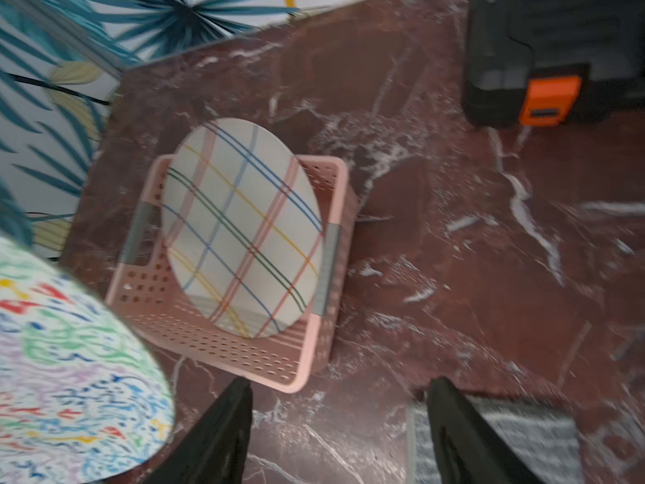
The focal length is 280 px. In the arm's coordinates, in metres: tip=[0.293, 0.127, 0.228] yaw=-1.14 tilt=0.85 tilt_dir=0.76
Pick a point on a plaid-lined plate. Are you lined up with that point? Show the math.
Plaid-lined plate: at (244, 227)
Where the gripper would land, going straight down: (412, 352)
Error right in the picture ~ -0.188 m
Error up in the picture ~ 0.132 m
Picture right, in the arm's axes = (cos(yaw), sin(yaw)) = (cos(-1.14), sin(-1.14)) = (0.418, -0.909)
Picture up, in the arm's axes = (-sin(yaw), cos(yaw)) = (0.909, 0.418)
Move = error right * picture right + error up * picture up = -0.188 * (0.418, -0.909) + 0.132 * (0.909, 0.418) = (0.041, 0.226) m
New position = tip + move = (0.293, 0.127) + (0.041, 0.226) = (0.334, 0.353) m
Distance to move = sqrt(0.041**2 + 0.226**2) = 0.230 m
Lined up (within 0.02 m)? 0.230 >= 0.02, so no
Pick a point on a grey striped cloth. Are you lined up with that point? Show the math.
Grey striped cloth: at (528, 439)
Where the gripper would land, going straight down: (412, 352)
Error right in the picture ~ 0.088 m
Error up in the picture ~ -0.056 m
Picture right, in the arm's axes = (cos(yaw), sin(yaw)) = (cos(-1.14), sin(-1.14)) = (0.418, -0.909)
Picture up, in the arm's axes = (-sin(yaw), cos(yaw)) = (0.909, 0.418)
Move = error right * picture right + error up * picture up = 0.088 * (0.418, -0.909) + (-0.056) * (0.909, 0.418) = (-0.014, -0.103) m
New position = tip + move = (0.293, 0.127) + (-0.014, -0.103) = (0.279, 0.024) m
Distance to move = sqrt((-0.014)**2 + (-0.103)**2) = 0.104 m
Lined up (within 0.02 m)? 0.104 >= 0.02, so no
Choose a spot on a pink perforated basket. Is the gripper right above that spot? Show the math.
Pink perforated basket: at (222, 352)
Where the gripper would land, going straight down: (412, 352)
Error right in the picture ~ -0.194 m
Error up in the picture ~ -0.002 m
Picture right, in the arm's axes = (cos(yaw), sin(yaw)) = (cos(-1.14), sin(-1.14)) = (0.418, -0.909)
Picture up, in the arm's axes = (-sin(yaw), cos(yaw)) = (0.909, 0.418)
Move = error right * picture right + error up * picture up = -0.194 * (0.418, -0.909) + (-0.002) * (0.909, 0.418) = (-0.083, 0.176) m
New position = tip + move = (0.293, 0.127) + (-0.083, 0.176) = (0.210, 0.303) m
Distance to move = sqrt((-0.083)**2 + 0.176**2) = 0.195 m
Lined up (within 0.02 m)? 0.195 >= 0.02, so no
